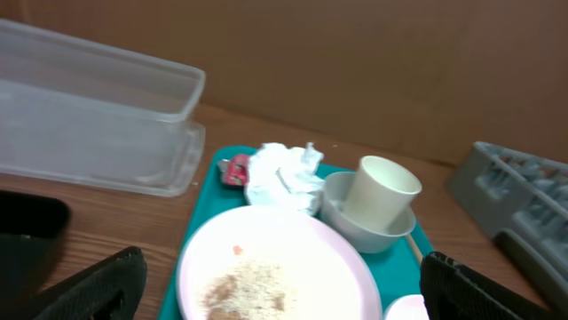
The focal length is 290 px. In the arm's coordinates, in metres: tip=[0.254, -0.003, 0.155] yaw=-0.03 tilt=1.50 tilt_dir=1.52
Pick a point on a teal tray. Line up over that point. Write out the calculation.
Teal tray: at (393, 265)
Where the gripper would land: below the picture
Gap right in the picture ~ 0.186 m
Gap up in the picture ~ 0.174 m
Picture right, in the arm's axes = (cos(yaw), sin(yaw)) = (cos(-0.03), sin(-0.03)) = (1.000, -0.030)
Picture up, in the arm's axes = (-sin(yaw), cos(yaw)) = (0.030, 1.000)
Move = gap right * picture right + gap up * picture up = 0.186 * (1.000, -0.030) + 0.174 * (0.030, 1.000) = (0.191, 0.168) m
New position = tip + move = (0.254, -0.003) + (0.191, 0.168) = (0.445, 0.165) m
Length of the move = sqrt(0.191**2 + 0.168**2) = 0.254 m
Lined up before moving (within 0.02 m)? 0.254 >= 0.02, so no
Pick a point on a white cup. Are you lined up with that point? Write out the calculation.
White cup: at (387, 187)
Where the gripper would land: below the picture
Gap right in the picture ~ 0.139 m
Gap up in the picture ~ 0.195 m
Picture right, in the arm's axes = (cos(yaw), sin(yaw)) = (cos(-0.03), sin(-0.03)) = (1.000, -0.030)
Picture up, in the arm's axes = (-sin(yaw), cos(yaw)) = (0.030, 1.000)
Move = gap right * picture right + gap up * picture up = 0.139 * (1.000, -0.030) + 0.195 * (0.030, 1.000) = (0.145, 0.191) m
New position = tip + move = (0.254, -0.003) + (0.145, 0.191) = (0.399, 0.188) m
Length of the move = sqrt(0.145**2 + 0.191**2) = 0.240 m
Lined up (within 0.02 m)? 0.240 >= 0.02, so no
